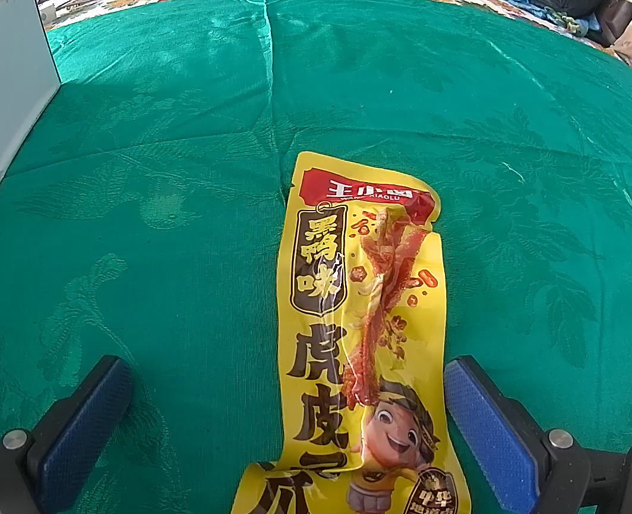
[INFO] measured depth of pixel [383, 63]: 9.4 in
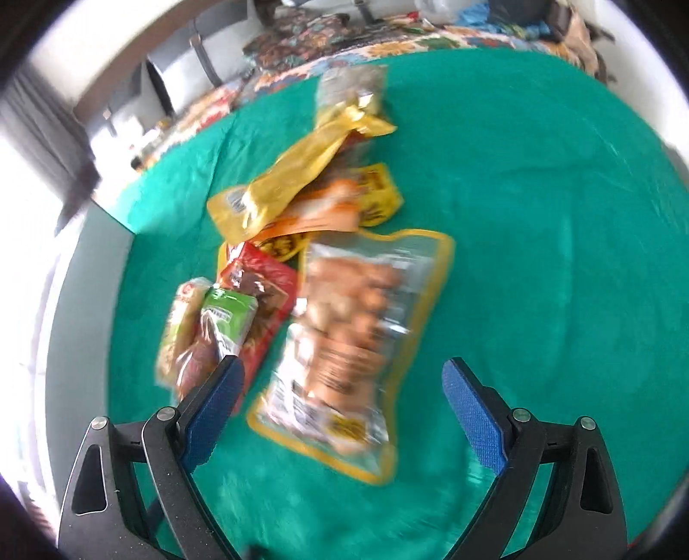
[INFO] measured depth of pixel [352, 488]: 4.8 in
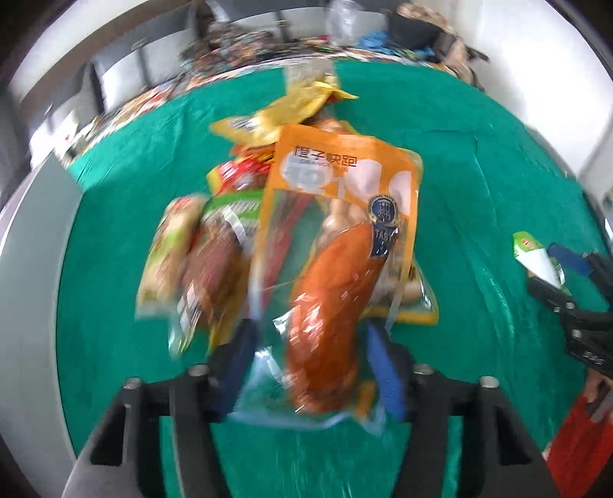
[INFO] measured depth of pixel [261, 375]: 4.8 in
